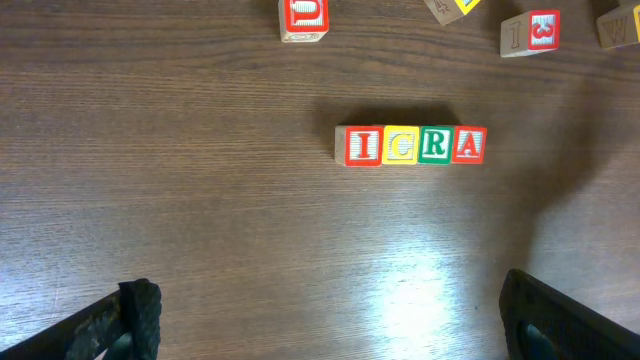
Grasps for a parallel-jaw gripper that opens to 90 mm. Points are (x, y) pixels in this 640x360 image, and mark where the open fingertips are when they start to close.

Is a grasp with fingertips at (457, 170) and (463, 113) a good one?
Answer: No

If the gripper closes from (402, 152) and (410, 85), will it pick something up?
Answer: No

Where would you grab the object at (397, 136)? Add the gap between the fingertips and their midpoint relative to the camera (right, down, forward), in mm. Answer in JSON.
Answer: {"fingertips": [[403, 172], [407, 112]], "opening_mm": 51, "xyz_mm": [73, -32, 278]}

